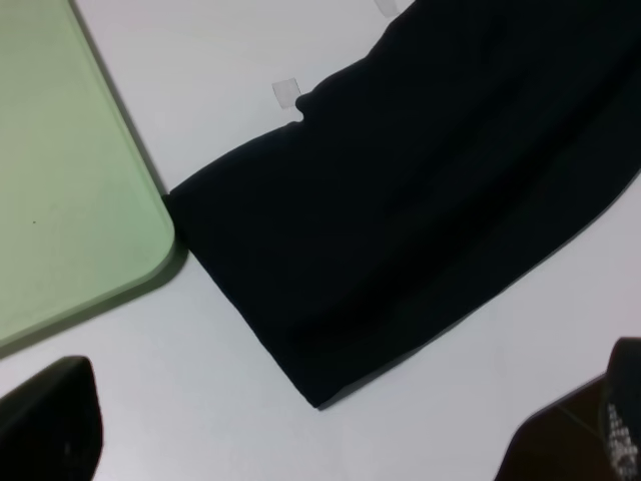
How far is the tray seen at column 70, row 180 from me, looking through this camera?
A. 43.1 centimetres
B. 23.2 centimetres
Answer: A.
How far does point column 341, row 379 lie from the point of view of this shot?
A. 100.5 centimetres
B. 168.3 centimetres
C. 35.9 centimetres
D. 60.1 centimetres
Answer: C.
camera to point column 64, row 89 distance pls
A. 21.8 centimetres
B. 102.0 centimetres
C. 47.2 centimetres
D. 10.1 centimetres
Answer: C.
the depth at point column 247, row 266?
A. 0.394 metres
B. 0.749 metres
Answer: A.
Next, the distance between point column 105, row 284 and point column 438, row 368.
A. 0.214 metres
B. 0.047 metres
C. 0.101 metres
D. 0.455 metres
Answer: A.
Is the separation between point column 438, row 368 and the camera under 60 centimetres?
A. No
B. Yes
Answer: B.
